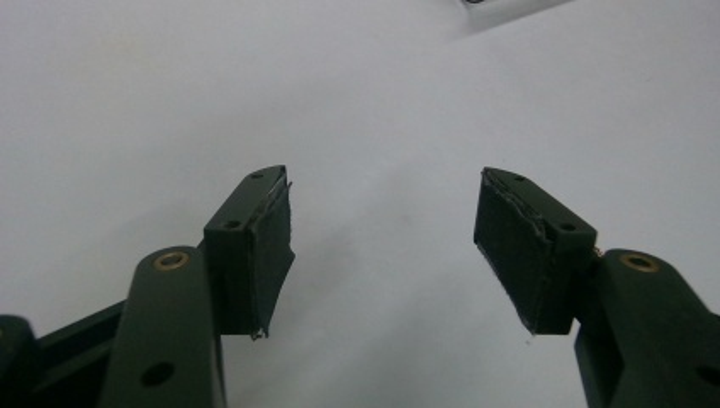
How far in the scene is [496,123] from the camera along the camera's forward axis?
0.597ft

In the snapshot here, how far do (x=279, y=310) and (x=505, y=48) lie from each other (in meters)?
0.186

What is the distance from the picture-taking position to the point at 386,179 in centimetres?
15.6

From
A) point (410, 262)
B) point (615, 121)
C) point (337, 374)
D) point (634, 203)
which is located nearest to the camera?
point (337, 374)

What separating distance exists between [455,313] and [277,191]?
0.083 metres

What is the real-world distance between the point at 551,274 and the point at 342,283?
75 mm

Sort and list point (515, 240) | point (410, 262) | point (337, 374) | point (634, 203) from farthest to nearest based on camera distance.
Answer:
1. point (634, 203)
2. point (410, 262)
3. point (337, 374)
4. point (515, 240)

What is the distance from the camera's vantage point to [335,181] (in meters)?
0.151

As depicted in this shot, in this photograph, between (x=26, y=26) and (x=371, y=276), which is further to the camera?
(x=26, y=26)

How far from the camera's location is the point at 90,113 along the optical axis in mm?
145

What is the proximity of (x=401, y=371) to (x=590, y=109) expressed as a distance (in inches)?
6.79

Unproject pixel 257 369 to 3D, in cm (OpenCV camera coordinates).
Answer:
(-3.3, 5.2, 11.7)

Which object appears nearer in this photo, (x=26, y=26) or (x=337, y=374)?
(x=337, y=374)

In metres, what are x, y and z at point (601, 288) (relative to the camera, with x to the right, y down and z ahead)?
(0.045, 0.016, 0.069)

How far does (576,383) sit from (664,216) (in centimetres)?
10.0

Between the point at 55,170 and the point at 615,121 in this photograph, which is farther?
the point at 615,121

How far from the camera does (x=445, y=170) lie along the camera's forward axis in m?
0.164

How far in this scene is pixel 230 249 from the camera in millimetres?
75

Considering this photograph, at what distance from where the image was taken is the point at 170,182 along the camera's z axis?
139mm

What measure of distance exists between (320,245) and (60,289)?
0.084 meters

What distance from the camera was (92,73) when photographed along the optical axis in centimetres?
15.3

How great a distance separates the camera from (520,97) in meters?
0.193

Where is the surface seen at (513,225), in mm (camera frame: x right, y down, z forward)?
(36, 5, 87)
